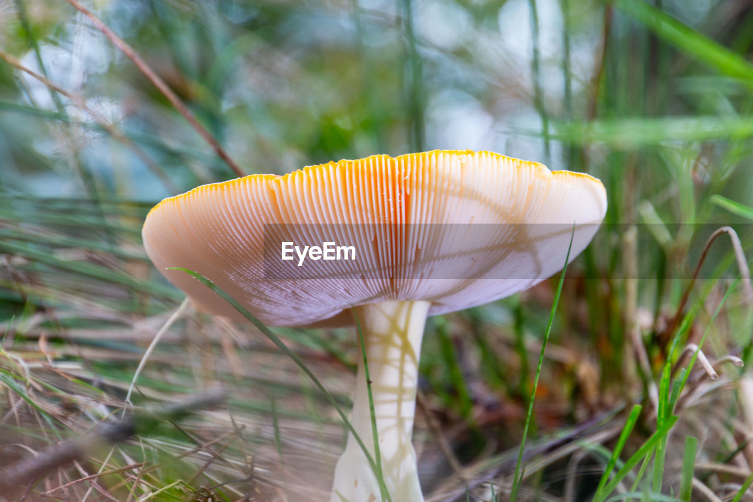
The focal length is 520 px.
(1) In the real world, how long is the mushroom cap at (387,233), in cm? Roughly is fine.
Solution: About 12 cm.
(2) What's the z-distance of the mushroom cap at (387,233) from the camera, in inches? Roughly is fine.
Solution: Approximately 5 in.
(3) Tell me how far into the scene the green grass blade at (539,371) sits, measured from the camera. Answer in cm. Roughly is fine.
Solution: Roughly 14 cm.
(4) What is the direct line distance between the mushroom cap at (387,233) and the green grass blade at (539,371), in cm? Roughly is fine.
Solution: My estimate is 5 cm.
